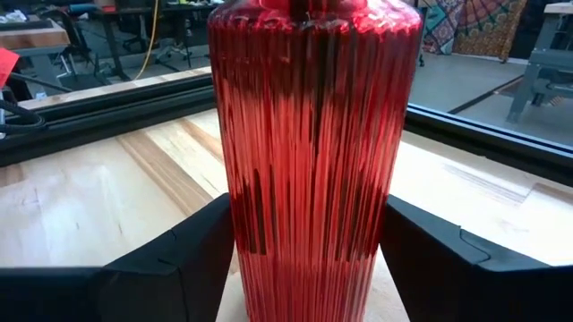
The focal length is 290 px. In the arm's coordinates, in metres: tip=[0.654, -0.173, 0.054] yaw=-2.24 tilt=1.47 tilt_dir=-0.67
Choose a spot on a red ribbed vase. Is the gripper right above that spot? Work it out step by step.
Red ribbed vase: pixel (314, 161)
Going straight down, the gripper lands at: (312, 292)
Error right in the image: about -0.003 m
Error up in the image: about -0.029 m, ignoring height (the point only appears above the landing spot because of the viewpoint)
Image right, in the arm's axes = (cos(yaw), sin(yaw)) = (cos(-2.24), sin(-2.24)) = (-0.620, -0.784)
Image up, in the arm's axes = (-sin(yaw), cos(yaw)) = (0.784, -0.620)
Move = error right * image right + error up * image up = -0.003 * (-0.620, -0.784) + (-0.029) * (0.784, -0.620) = (-0.021, 0.020) m
New position = tip + move = (0.654, -0.173) + (-0.021, 0.020) = (0.633, -0.153) m
Length of the move = sqrt((-0.021)^2 + 0.020^2) = 0.029 m
Lined up (within 0.02 m)? 0.029 >= 0.02, so no
